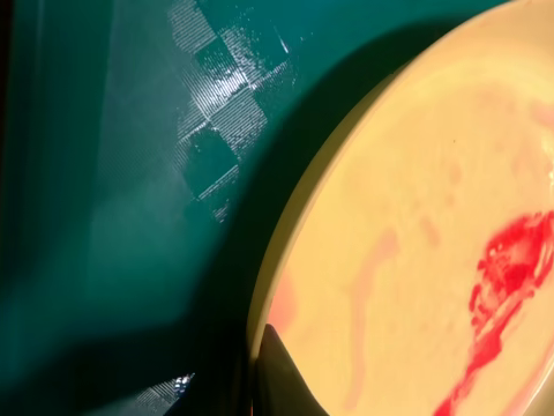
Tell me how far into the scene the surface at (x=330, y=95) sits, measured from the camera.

0.091 meters.

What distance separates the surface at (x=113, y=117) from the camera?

0.069 meters.

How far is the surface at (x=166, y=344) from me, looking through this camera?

0.081 meters.

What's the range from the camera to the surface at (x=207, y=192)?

0.079 meters.

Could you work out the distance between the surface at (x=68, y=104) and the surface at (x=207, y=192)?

0.031 meters.

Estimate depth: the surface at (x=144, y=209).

0.072 meters.

